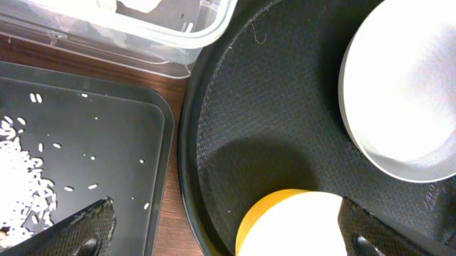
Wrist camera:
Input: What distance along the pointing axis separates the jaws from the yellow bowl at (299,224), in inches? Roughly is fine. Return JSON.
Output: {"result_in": 2}
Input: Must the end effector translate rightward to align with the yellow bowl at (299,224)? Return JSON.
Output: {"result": true}
